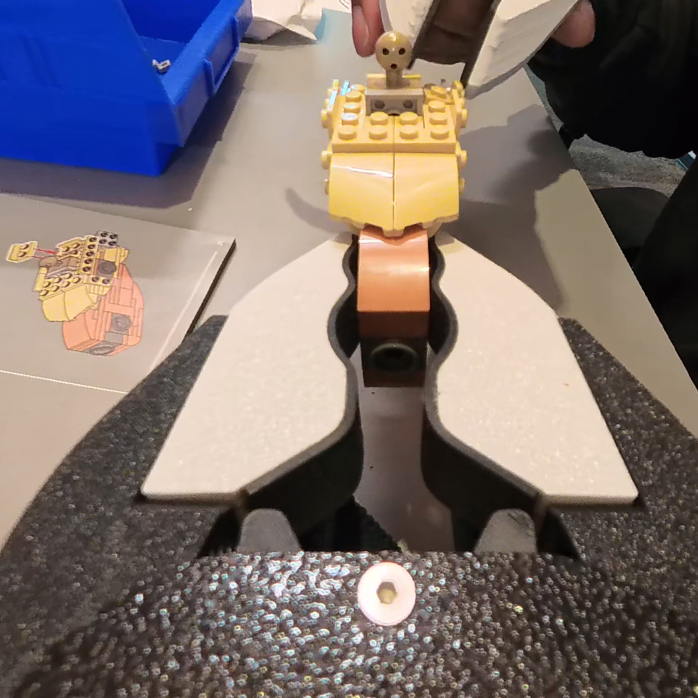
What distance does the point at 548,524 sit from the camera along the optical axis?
0.210ft

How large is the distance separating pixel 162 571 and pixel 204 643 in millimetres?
13

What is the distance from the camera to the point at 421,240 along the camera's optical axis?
107 millimetres

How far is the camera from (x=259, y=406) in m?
0.079

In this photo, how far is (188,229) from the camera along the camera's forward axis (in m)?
0.246

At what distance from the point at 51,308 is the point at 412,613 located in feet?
0.690

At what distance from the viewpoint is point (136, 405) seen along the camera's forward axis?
81mm

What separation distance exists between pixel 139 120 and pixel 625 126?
0.337 m

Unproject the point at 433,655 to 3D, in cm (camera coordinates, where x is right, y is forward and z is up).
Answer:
(0.9, 4.9, -2.9)

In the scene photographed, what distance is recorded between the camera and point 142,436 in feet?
0.250

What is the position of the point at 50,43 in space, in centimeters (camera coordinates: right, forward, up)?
(-13.3, 20.3, 13.8)

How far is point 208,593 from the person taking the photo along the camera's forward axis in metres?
0.056

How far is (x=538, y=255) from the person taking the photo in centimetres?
26.6

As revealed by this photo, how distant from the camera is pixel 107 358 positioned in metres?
0.200

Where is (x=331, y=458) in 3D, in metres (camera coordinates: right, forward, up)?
(-0.002, 0.074, -0.015)
